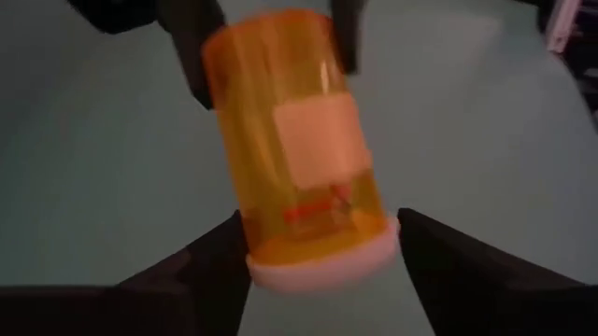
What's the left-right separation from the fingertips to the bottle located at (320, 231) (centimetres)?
0.5 centimetres left
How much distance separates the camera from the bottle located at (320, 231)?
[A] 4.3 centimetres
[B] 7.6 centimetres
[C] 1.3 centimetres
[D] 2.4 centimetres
B
